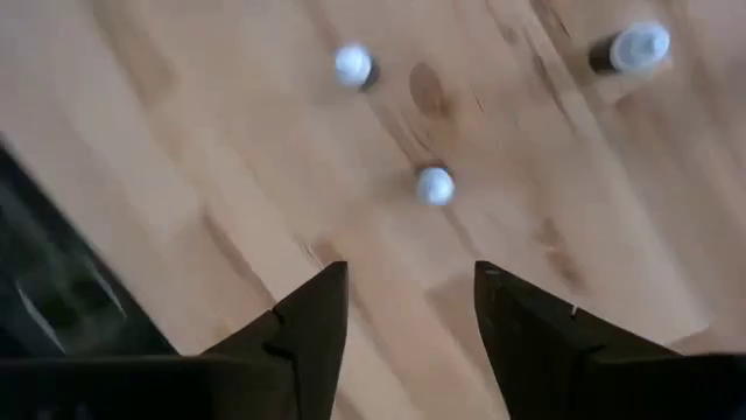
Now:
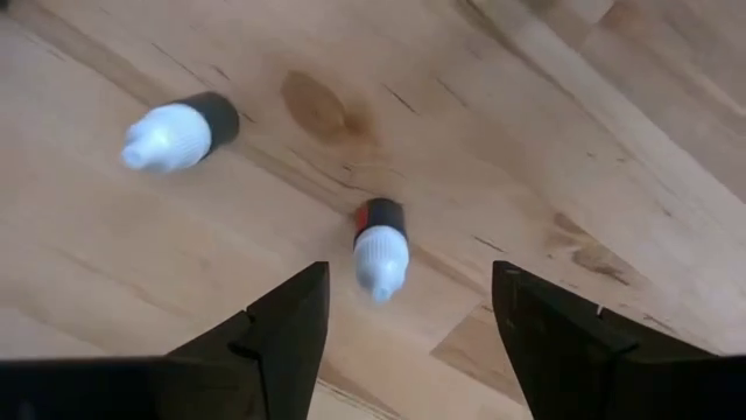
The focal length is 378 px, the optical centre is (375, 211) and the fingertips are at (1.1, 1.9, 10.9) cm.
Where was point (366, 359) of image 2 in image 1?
[378, 282]
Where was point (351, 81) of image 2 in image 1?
[454, 80]
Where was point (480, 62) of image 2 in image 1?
[535, 101]
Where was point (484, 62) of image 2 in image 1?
[537, 102]
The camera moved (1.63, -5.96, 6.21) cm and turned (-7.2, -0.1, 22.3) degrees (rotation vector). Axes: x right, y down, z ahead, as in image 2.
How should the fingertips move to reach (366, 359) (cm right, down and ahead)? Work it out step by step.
Match in image 1: (378, 282)
Lens distortion: small
Corrected for the turn = (378, 282) rotated by (7.2, 0.1, -22.3) degrees = (396, 228)
Disparity in y = 228 − 359 = -131 px
Pixels from centre = 228 − 211 = 17 px
Depth = (focal length × move down − pixels from centre × move ahead) / disparity = (378 × (-5.96) − 17 × 6.21) / (-131) = (-2252.88 − 105.57) / (-131) = -2358.45 / (-131) = 18.0 cm
Right of the camera = (x − centre x) × depth / focal length = (366 − 375) × 18.0 / 378 = -0.4 cm
Down from the camera = (y − centre y) × depth / focal length = (359 − 211) × 18.0 / 378 = 7.0 cm
From the fingertips = (right, down, depth) − fingertips = (-0.4, 7.0, 18.0) − (1.1, 1.9, 10.9) = (-1.5, 5.1, 7.1) cm
Is that point where the fingertips would close? no
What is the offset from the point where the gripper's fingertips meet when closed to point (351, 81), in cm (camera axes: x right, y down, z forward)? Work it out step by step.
Match in image 1: (454, 80)
Lens distortion: small
Corrected for the turn = (454, 80) rotated by (7.2, 0.1, -22.3) degrees = (391, 3)
Disparity in y = 3 − 81 = -78 px
Pixels from centre = 3 − 211 = -208 px
Depth = (focal length × move down − pixels from centre × move ahead) / disparity = (378 × (-5.96) − (-208) × 6.21) / (-78) = (-2252.88 − (-1291.68)) / (-78) = -961.2 / (-78) = 12.3 cm
Right of the camera = (x − centre x) × depth / focal length = (351 − 375) × 12.3 / 378 = -0.8 cm
Down from the camera = (y − centre y) × depth / focal length = (81 − 211) × 12.3 / 378 = -4.2 cm
From the fingertips = (right, down, depth) − fingertips = (-0.8, -4.2, 12.3) − (1.1, 1.9, 10.9) = (-1.9, -6.1, 1.4) cm
Is that point where the fingertips would close? no
